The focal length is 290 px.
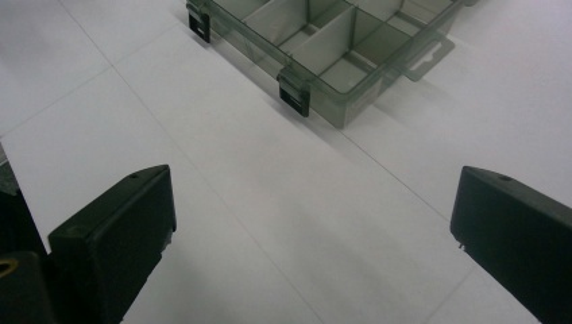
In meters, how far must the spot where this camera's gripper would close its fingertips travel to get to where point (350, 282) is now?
0.085

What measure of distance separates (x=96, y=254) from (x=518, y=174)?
0.219 meters

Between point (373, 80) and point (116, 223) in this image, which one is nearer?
point (116, 223)

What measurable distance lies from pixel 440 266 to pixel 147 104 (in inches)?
9.33

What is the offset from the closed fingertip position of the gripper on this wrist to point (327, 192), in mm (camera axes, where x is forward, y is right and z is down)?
(76, 18, 13)

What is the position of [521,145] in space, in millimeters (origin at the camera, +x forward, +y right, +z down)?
(188, 152, -11)

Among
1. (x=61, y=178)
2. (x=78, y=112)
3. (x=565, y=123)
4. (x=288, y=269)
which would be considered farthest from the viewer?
(x=78, y=112)

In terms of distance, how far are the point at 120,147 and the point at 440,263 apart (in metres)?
0.231

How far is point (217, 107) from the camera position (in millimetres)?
228

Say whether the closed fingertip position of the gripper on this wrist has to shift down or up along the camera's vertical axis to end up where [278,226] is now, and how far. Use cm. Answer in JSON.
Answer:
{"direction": "down", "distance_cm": 3.4}

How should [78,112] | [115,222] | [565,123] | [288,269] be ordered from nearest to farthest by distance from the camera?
[115,222] → [288,269] → [565,123] → [78,112]

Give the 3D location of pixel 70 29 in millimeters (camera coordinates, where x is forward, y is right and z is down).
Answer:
(291, -215, -133)

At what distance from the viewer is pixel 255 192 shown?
7.65 inches

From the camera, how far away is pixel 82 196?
0.680 ft

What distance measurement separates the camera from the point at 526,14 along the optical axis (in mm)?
236

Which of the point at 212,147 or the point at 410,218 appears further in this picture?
the point at 212,147

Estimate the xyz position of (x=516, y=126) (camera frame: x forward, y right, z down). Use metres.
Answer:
(0.194, 0.154, -0.024)

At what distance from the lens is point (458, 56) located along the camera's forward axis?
0.737ft

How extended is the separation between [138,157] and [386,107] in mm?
186

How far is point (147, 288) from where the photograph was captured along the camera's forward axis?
0.175m

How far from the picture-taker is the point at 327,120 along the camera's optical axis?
0.209 m

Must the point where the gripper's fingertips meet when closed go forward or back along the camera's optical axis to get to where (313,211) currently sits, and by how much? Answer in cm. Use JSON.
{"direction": "forward", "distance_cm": 7.2}

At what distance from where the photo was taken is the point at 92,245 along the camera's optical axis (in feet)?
0.186

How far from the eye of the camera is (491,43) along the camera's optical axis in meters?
0.227

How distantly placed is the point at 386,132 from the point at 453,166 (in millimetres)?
47

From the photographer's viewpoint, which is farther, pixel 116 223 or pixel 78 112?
pixel 78 112

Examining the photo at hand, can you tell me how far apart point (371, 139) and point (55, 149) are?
241mm
